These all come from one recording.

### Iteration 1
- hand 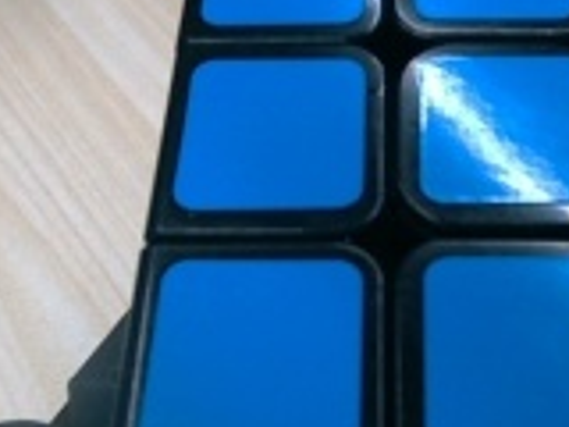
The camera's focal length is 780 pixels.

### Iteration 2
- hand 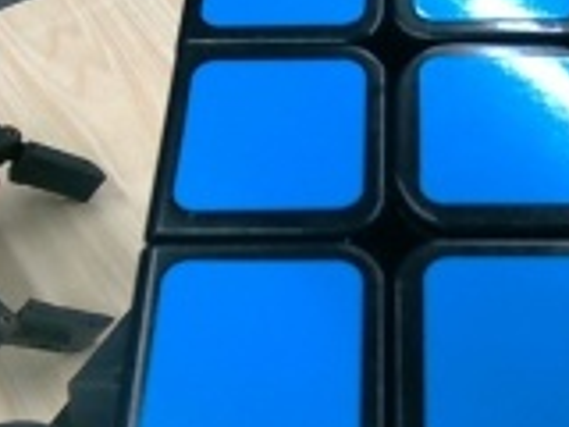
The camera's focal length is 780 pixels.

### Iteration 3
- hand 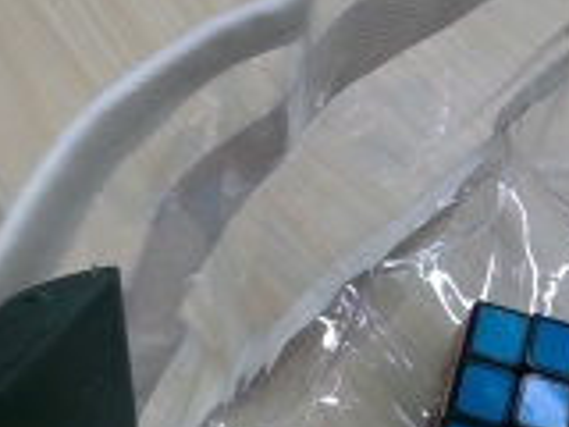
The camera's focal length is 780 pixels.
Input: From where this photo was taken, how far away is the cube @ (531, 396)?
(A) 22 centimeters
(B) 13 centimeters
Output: (A)
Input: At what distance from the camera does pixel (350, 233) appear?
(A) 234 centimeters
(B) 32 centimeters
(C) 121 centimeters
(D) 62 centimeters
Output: (B)
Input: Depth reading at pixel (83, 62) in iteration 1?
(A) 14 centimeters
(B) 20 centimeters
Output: (B)
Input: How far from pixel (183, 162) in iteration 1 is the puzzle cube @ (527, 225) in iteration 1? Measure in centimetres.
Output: 3 centimeters
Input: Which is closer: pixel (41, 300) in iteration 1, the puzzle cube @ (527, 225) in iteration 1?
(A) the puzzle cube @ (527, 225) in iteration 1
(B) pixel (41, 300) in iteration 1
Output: (A)
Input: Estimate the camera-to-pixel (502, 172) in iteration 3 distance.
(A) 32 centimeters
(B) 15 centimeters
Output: (A)
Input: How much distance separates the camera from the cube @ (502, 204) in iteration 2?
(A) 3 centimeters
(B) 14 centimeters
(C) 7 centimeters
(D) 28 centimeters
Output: (C)
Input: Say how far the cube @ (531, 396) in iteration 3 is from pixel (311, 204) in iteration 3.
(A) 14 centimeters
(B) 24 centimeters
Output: (A)
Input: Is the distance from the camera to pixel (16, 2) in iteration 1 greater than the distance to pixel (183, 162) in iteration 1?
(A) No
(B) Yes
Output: (B)
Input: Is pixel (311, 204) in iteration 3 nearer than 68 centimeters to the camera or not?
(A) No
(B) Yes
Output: (B)
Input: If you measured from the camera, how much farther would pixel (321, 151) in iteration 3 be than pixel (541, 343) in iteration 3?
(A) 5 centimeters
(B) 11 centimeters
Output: (B)
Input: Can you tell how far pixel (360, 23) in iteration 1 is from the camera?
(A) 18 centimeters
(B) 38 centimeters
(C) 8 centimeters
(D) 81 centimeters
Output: (C)
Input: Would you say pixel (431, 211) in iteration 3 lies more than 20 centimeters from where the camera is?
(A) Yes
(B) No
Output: (A)
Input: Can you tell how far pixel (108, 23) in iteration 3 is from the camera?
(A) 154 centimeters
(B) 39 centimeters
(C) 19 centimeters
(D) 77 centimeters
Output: (B)
